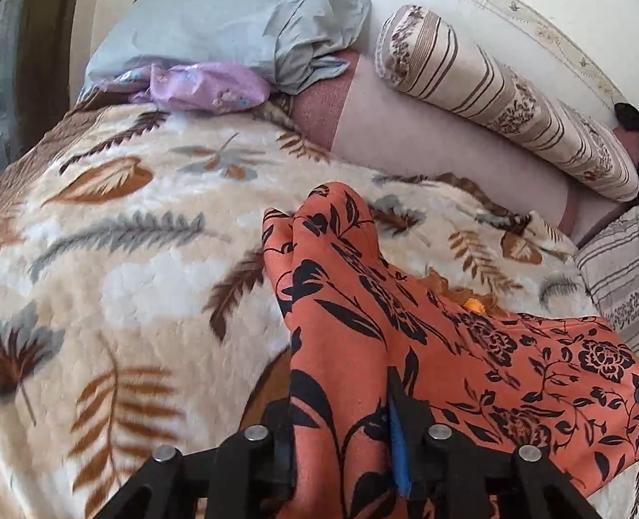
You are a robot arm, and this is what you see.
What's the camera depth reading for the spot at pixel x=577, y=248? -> about 61.2 centimeters
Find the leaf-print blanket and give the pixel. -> x=121, y=264
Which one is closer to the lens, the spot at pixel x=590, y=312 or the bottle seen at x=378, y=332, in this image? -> I don't see a bottle.
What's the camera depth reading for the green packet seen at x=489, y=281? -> I can't tell, because I don't see any green packet.
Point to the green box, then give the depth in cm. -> I can't tell, because I don't see any green box.
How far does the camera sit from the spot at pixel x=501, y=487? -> about 5.3 centimeters
